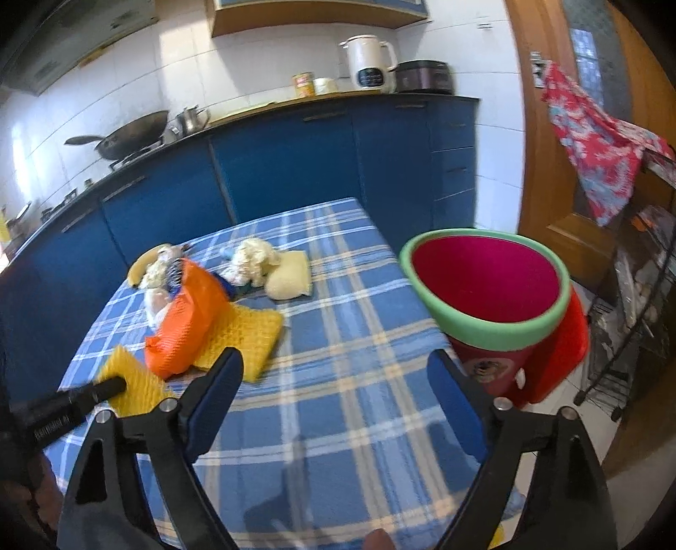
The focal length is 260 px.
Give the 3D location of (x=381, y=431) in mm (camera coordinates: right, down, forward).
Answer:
(32, 105, 156)

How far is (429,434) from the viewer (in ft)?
0.48

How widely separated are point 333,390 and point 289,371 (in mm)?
45

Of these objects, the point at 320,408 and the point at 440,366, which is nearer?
the point at 440,366

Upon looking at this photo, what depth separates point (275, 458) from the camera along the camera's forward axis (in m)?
0.15

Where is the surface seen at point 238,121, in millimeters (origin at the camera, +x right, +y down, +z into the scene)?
(-282, -454, 605)

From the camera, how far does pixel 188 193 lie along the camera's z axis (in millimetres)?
636

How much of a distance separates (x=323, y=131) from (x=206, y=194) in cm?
41.6

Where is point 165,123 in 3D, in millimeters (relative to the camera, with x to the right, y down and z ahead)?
(-630, -579, 673)

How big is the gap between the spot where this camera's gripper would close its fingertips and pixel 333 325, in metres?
0.12

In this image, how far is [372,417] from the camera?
0.17 meters

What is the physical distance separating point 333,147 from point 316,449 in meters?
0.84

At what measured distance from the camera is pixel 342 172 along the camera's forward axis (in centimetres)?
84.7

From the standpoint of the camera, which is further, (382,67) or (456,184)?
(456,184)

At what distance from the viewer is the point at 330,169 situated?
2.697 ft

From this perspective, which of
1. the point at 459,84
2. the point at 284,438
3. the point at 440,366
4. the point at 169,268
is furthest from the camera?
the point at 459,84

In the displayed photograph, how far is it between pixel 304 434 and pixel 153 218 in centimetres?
74.1

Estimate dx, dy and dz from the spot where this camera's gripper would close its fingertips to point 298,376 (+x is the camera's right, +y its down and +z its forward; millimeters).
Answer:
(-33, 45, 78)

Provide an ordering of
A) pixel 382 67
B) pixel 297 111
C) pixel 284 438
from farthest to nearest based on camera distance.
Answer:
pixel 382 67
pixel 297 111
pixel 284 438

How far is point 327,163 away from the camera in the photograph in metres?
0.81

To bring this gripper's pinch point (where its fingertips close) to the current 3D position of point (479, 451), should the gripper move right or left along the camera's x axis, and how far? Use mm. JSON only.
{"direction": "right", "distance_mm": 43}

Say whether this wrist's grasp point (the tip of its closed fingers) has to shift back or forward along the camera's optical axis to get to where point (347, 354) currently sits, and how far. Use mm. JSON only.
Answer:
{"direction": "forward", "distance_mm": 89}

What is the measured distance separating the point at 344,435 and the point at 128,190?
791mm

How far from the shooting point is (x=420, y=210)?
3.650 ft

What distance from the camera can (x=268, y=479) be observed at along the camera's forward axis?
0.445 feet

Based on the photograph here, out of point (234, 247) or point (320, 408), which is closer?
point (320, 408)

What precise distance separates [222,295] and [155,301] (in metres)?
0.10
